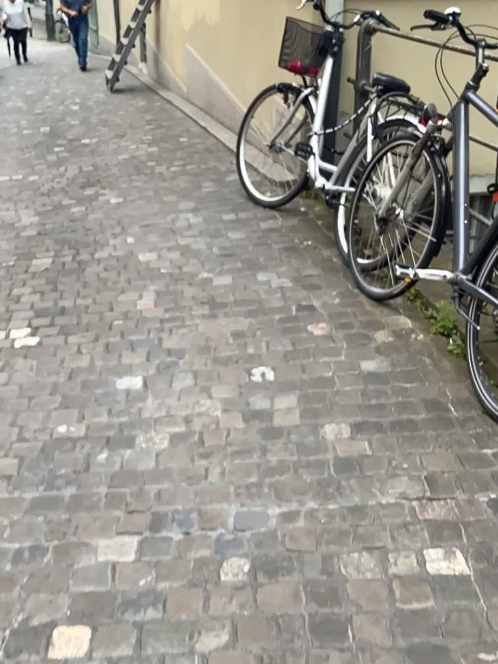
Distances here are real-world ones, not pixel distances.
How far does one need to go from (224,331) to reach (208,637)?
1641 millimetres

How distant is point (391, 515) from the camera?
2.33 meters

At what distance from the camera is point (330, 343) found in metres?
3.32

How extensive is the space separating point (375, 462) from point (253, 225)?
2.35 metres

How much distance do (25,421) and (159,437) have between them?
1.54 feet

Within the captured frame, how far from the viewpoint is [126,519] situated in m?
2.35

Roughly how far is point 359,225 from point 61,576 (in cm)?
267

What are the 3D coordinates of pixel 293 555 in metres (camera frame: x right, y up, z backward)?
(0.11, -0.55, -2.18)

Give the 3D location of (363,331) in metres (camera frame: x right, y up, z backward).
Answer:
(0.44, 0.00, -3.41)

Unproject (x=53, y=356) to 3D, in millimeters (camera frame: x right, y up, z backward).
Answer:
(-739, -91, -3295)

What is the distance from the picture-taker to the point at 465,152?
310 centimetres

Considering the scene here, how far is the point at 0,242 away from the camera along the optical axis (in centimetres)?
463

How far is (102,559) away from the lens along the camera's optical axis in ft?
7.21

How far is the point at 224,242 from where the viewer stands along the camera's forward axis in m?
4.46

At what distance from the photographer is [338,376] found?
3065 millimetres

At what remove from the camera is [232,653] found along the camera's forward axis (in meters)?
1.90
